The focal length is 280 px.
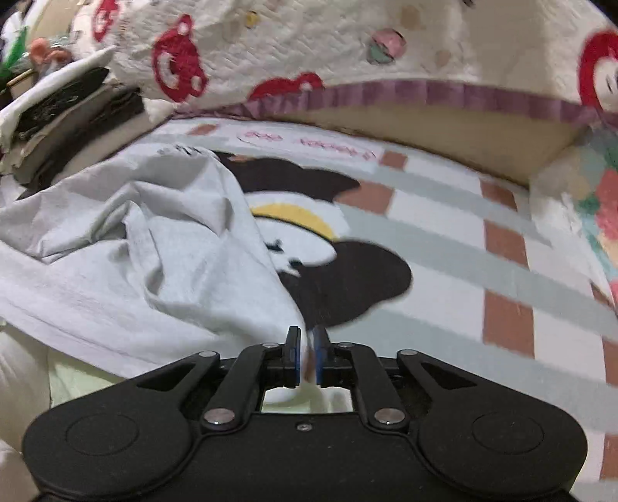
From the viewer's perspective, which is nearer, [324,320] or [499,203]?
[324,320]

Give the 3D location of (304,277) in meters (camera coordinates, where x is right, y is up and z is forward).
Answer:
(0.002, -0.010, 0.288)

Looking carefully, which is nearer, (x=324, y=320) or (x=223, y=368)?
(x=223, y=368)

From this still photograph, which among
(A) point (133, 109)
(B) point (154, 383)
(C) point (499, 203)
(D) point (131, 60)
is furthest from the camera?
(D) point (131, 60)

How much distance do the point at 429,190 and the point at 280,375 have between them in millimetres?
420

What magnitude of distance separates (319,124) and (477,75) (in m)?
0.338

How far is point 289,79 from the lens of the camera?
50.2 centimetres

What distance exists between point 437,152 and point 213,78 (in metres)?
0.545

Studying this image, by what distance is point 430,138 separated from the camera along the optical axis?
0.453m

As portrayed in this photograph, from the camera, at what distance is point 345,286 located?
0.283 metres

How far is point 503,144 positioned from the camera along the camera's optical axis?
38.2 centimetres

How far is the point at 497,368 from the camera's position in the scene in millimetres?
208

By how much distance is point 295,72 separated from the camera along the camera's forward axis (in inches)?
19.15

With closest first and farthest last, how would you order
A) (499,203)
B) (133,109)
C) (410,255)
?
(410,255) < (499,203) < (133,109)

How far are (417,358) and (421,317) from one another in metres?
0.188

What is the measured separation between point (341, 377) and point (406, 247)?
0.265 m

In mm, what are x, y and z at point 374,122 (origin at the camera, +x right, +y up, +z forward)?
(138, 280, 487)

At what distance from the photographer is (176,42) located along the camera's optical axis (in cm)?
53.1

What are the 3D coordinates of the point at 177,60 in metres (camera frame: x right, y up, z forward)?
(-0.338, 0.562, 0.568)

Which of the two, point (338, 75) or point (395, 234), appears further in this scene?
point (338, 75)

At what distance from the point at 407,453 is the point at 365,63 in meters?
0.559

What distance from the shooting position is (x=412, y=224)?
0.356 meters

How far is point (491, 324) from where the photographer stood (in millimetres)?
242
